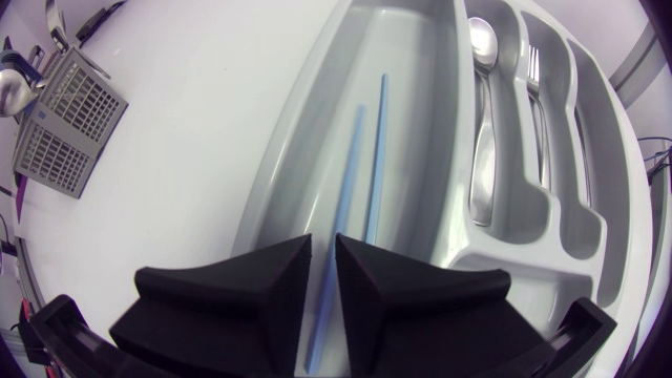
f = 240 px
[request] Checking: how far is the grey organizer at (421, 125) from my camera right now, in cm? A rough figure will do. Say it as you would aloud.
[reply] fifteen centimetres
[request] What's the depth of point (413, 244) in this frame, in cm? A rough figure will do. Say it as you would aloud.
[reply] twelve centimetres
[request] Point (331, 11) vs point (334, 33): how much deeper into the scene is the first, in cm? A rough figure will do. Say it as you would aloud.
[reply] nine centimetres
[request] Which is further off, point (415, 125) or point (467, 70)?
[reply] point (415, 125)
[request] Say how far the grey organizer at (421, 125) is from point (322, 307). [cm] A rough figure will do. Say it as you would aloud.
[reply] thirteen centimetres
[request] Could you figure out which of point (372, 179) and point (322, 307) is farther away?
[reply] point (372, 179)
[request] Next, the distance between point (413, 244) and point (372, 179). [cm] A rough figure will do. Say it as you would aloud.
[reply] five centimetres
